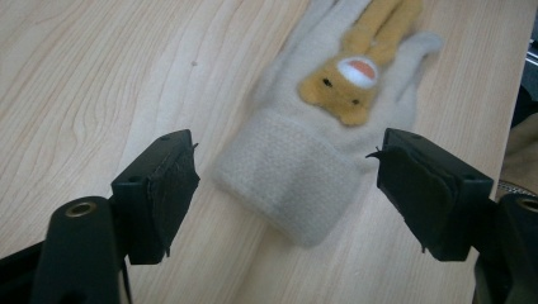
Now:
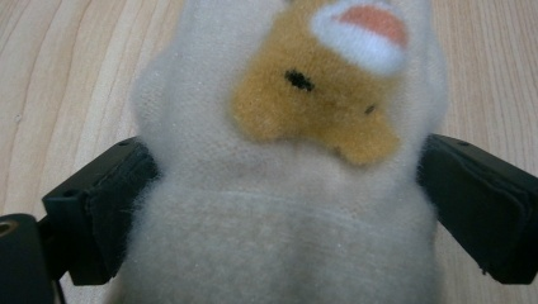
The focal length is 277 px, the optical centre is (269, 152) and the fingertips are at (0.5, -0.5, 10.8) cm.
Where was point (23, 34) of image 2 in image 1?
[200, 17]
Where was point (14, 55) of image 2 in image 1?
[195, 27]
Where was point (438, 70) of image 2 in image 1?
[411, 100]
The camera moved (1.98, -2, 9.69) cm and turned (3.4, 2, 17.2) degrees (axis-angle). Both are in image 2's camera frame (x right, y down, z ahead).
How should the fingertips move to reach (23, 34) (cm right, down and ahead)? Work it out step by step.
Match in image 1: (200, 17)
Lens distortion: small
Corrected for the turn = (200, 17) rotated by (-3.4, -2, -17.2) degrees = (157, 62)
Parallax in x = 157 − 23 = 134 px
Pixels from centre = 157 − 269 = -112 px
Depth = (focal length × move right − pixels from centre × move ahead) ÷ parallax = (277 × 1.98 − (-112) × 9.69) ÷ 134 = (548.46 − (-1085.28)) ÷ 134 = 1633.74 ÷ 134 = 12.2 cm
Right of the camera = (x − centre x) × depth ÷ focal length = (23 − 269) × 12.2 ÷ 277 = -10.8 cm
Down from the camera = (y − centre y) × depth ÷ focal length = (34 − 152) × 12.2 ÷ 277 = -5.2 cm
From the fingertips = (right, down, depth) − fingertips = (-10.8, -5.2, 12.2) − (0.5, -0.5, 10.8) = (-11.3, -4.7, 1.4) cm
If I closed now, would that point be between the fingertips? no
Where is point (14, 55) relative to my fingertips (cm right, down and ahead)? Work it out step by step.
Match in image 1: (195, 27)
Lens distortion: small
Corrected for the turn = (195, 27) rotated by (-3.4, -2, -17.2) degrees = (155, 73)
Parallax in x = 155 − 14 = 141 px
Pixels from centre = 155 − 269 = -114 px
Depth = (focal length × move right − pixels from centre × move ahead) ÷ parallax = (277 × 1.98 − (-114) × 9.69) ÷ 141 = (548.46 − (-1104.66)) ÷ 141 = 1653.12 ÷ 141 = 11.7 cm
Right of the camera ≈ -10.9 cm
Down from the camera ≈ -4.2 cm
From the fingertips = (right, down, depth) − fingertips = (-10.9, -4.2, 11.7) − (0.5, -0.5, 10.8) = (-11.4, -3.7, 0.9) cm
If I closed now, would that point be between the fingertips? no
